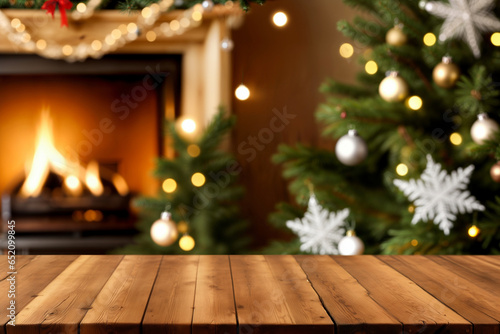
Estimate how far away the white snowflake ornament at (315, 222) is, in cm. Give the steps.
Endpoints: (286, 221), (342, 237)
Real size ≈ 16.8 cm
Apparent size = √((342 - 286)² + (237 - 221)²) = 58 px
Focal length ≈ 520 px
Distance = focal length × real size / apparent size = 520 × 16.8 / 58 = 150.6 cm
